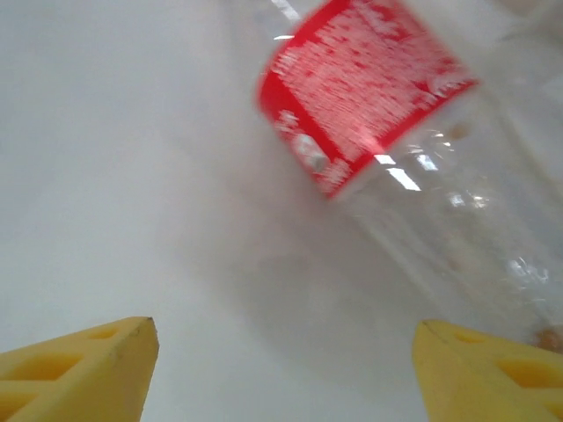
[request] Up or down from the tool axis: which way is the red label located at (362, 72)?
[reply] up
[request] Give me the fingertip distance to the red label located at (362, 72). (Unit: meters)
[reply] about 0.08 meters
